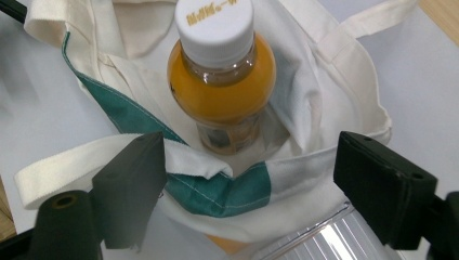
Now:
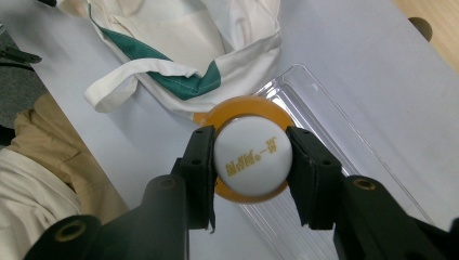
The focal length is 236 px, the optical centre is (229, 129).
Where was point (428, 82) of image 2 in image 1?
out of view
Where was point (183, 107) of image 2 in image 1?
[188, 222]
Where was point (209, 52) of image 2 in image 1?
hidden
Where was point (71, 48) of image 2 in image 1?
[45, 86]
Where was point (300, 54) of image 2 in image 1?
hidden
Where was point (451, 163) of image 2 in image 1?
out of view
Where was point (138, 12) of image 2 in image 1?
[147, 54]
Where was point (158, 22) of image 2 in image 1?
hidden
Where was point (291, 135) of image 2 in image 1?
on the gripper
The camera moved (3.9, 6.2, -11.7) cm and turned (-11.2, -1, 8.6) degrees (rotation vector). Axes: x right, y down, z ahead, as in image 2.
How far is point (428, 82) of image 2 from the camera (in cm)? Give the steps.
Match in image 1: out of view, so can't triangulate
Depth ≈ 33.3 cm
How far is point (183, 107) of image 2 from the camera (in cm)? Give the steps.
Match in image 1: (188, 222)
Lens distortion: small
Without the rotation = (188, 222) rotated by (11.2, 1, -8.6) degrees = (205, 176)
Disparity in y = 176 − 107 = 69 px
Pixels from centre = 176 − 129 = 47 px
Depth = (focal length × move down − pixels from centre × move ahead) ÷ disparity = (236 × 6.2 − 47 × (-11.7)) ÷ 69 = (1463.2 − (-549.9)) ÷ 69 = 2013.1 ÷ 69 = 29.2 cm
